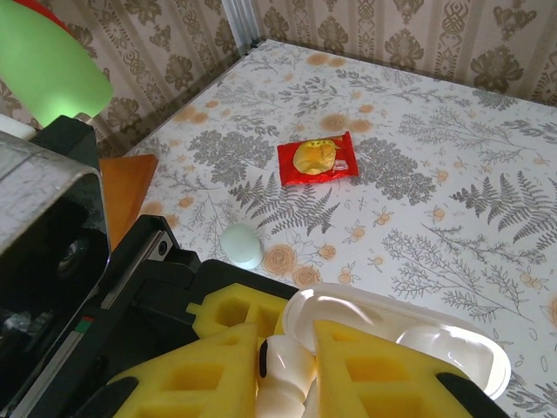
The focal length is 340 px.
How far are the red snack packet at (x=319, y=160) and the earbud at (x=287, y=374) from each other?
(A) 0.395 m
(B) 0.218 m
A
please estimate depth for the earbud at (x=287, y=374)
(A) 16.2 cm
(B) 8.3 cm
B
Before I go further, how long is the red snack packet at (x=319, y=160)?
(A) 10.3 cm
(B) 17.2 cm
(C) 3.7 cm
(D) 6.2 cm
A
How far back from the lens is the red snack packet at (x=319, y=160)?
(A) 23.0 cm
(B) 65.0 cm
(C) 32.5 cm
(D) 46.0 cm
D
